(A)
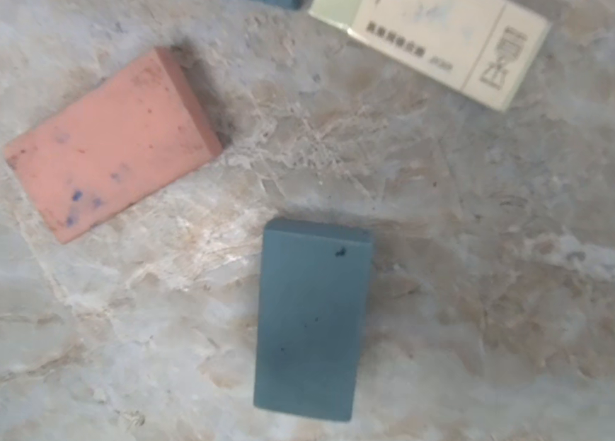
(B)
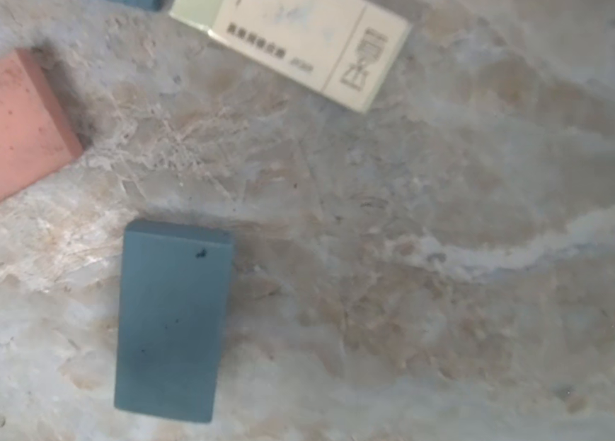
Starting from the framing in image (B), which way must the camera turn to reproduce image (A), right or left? left
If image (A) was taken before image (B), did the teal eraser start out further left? no
